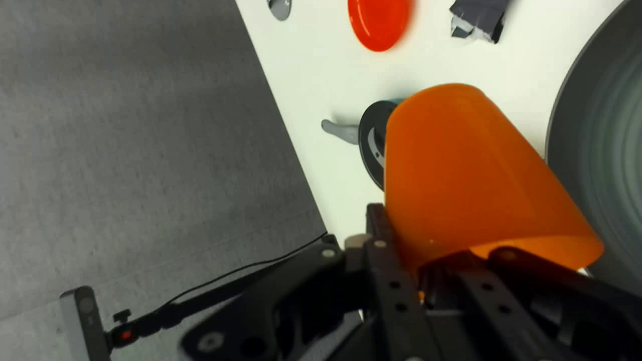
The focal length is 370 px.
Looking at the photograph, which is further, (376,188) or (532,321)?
(376,188)

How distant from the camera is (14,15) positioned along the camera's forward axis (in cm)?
93.0

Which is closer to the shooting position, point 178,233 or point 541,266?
point 541,266

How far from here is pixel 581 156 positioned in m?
0.258

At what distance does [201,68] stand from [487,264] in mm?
1095

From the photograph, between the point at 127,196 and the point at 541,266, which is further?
the point at 127,196

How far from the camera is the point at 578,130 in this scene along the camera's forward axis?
9.98 inches

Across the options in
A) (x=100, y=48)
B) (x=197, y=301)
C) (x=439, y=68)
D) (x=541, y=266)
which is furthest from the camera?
(x=100, y=48)

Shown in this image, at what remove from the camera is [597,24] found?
23.7 cm

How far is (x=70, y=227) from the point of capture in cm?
85.7

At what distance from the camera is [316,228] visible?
108.5cm

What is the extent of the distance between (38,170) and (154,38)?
1.513 feet

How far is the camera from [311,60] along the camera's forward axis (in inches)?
21.50

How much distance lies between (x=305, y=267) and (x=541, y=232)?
75mm

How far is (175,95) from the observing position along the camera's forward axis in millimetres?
1028

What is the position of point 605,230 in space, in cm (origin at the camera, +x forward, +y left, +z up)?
(25.7, -19.7, -3.5)

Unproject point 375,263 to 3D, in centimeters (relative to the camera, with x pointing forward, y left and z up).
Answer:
(11.2, -1.6, -2.5)

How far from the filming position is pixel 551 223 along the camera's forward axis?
11.8 centimetres

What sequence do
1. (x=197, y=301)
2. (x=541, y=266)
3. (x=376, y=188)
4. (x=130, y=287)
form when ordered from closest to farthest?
1. (x=541, y=266)
2. (x=376, y=188)
3. (x=197, y=301)
4. (x=130, y=287)

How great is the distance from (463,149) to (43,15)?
1199 mm

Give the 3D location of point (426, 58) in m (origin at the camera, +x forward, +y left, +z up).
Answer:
(0.363, -0.102, 0.121)

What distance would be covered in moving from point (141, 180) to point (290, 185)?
15.66 inches
